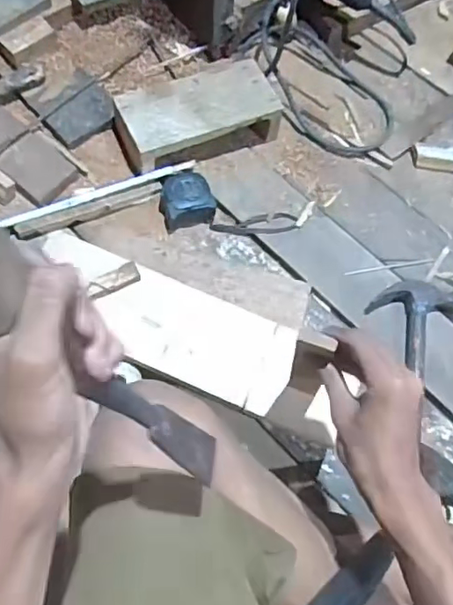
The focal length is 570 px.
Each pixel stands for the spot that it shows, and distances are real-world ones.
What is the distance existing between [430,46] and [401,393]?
0.785 m

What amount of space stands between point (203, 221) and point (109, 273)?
0.198 meters

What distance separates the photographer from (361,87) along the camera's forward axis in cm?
91.7

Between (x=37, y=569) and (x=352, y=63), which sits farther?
(x=352, y=63)

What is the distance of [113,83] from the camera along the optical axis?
86.7cm

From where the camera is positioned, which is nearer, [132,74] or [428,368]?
[428,368]

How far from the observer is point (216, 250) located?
776mm

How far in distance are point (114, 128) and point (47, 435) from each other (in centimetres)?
63.5

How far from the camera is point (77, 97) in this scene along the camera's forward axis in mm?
816

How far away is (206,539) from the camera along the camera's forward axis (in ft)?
1.457

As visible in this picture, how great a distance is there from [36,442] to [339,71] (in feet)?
2.757

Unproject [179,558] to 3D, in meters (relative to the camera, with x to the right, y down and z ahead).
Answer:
(-0.036, 0.192, 0.426)

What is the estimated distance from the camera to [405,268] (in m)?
0.793

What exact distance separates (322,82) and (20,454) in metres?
0.810

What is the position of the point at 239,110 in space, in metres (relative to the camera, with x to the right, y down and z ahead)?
(0.018, -0.272, 0.809)

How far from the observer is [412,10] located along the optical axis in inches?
40.17

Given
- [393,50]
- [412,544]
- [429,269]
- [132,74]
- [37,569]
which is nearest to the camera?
[37,569]

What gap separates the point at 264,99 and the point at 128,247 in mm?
301

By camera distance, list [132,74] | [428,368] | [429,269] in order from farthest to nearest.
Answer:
[132,74]
[429,269]
[428,368]

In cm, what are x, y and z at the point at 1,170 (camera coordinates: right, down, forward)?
(-30.2, -17.7, 75.6)

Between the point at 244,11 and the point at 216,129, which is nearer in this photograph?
the point at 216,129

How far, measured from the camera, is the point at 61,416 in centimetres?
25.8

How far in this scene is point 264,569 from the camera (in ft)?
1.511
